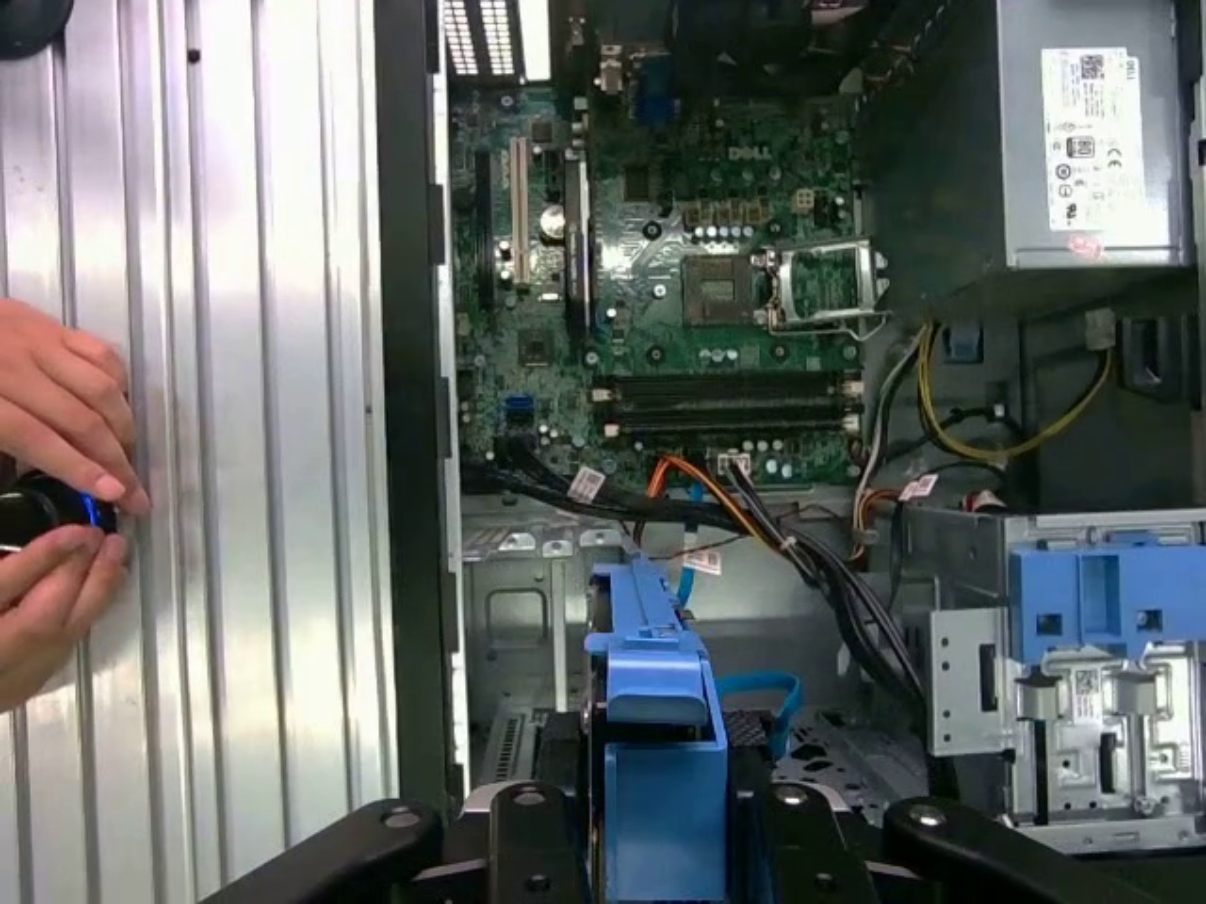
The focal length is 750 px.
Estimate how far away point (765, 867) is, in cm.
9.7
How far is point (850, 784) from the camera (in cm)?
37.8
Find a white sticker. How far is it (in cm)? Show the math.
Pixel: (1090, 83)
Opposite edges: (1089, 49), (1098, 228)
Size in the image = sqrt((1098 - 1089)**2 + (228 - 49)**2) = 179 px
True size ~ 7.7 cm
Distance = focal length * true size / size in the image = 750 * 7.7 / 179 = 32.3 cm
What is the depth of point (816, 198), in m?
0.447
